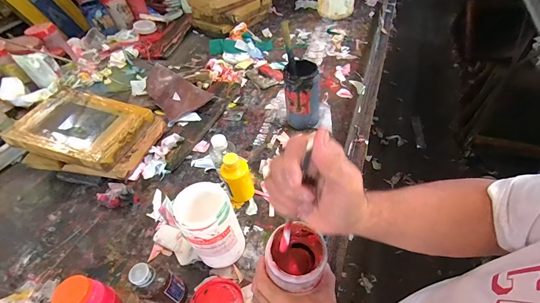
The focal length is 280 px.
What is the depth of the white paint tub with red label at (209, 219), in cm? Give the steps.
Opposite edges: (192, 184), (225, 267)
Real size ≈ 16.9 cm
Size in the image = sqrt((225 - 192)^2 + (267 - 184)^2) = 89 px
Depth = focal length * real size / size in the image = 280 * 16.9 / 89 = 53.2 cm
